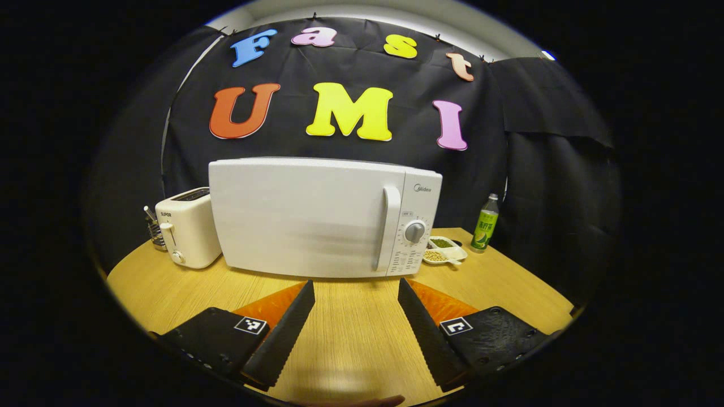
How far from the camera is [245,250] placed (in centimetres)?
27.4

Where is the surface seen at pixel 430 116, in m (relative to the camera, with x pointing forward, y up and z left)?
(0.638, 0.436, -0.304)

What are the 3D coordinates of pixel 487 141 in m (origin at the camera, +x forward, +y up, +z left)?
(0.689, 0.381, -0.656)

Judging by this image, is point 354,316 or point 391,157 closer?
point 354,316

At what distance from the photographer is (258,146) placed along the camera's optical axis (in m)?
0.590

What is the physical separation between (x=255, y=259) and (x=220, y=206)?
5.03 inches

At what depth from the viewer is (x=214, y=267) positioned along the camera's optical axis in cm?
28.4

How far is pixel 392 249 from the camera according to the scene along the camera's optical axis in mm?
296

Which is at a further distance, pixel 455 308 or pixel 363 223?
pixel 363 223

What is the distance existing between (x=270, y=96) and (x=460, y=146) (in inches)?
33.54

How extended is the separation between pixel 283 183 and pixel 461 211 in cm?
80.2

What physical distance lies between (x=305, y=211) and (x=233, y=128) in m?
0.622

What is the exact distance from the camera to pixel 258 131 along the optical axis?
22.44 inches

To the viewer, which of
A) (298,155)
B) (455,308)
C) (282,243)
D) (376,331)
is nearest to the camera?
(455,308)

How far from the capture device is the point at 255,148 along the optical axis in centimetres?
59.0

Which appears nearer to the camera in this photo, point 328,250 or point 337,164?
point 337,164

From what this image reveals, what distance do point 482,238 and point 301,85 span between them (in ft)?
2.945

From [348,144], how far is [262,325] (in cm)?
67.9

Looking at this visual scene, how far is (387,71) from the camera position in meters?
0.561

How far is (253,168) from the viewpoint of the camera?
0.226 m

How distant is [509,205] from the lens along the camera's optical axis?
0.701 meters

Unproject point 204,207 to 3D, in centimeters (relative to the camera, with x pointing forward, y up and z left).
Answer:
(26.9, -0.2, 31.4)

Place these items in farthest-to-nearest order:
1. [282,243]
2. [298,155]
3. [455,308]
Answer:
[298,155], [282,243], [455,308]
